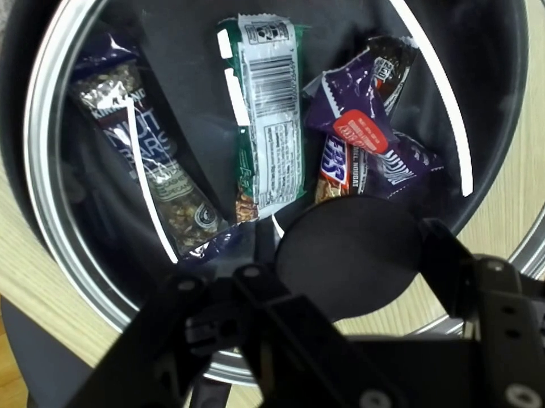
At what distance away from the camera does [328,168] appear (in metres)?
0.28

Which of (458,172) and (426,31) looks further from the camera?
(458,172)

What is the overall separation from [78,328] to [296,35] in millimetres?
274

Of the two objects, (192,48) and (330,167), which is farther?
(330,167)

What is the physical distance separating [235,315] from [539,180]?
36.3 cm

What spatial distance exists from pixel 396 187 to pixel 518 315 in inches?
7.94

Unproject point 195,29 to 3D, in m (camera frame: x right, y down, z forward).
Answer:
(-0.043, -0.098, 0.235)

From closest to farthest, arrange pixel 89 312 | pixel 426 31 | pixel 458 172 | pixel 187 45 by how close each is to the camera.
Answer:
1. pixel 187 45
2. pixel 426 31
3. pixel 458 172
4. pixel 89 312

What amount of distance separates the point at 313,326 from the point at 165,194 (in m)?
0.18

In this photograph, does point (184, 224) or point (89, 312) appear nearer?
point (184, 224)

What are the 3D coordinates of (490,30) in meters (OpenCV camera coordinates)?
(0.123, -0.098, 0.236)

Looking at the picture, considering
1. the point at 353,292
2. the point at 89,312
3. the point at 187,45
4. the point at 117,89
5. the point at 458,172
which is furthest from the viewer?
the point at 89,312

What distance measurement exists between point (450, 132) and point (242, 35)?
0.16 metres

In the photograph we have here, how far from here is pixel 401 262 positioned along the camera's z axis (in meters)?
0.16

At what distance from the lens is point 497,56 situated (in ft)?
0.80

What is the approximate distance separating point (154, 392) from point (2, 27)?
0.17 m

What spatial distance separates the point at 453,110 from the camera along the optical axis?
271mm

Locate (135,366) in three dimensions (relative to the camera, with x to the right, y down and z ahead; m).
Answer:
(-0.029, 0.034, 0.087)

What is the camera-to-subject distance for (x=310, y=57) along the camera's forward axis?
0.26 m

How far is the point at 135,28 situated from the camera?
0.23m

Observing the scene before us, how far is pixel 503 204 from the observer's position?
0.38 meters

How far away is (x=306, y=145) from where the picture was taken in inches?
11.36

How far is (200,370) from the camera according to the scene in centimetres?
11.8
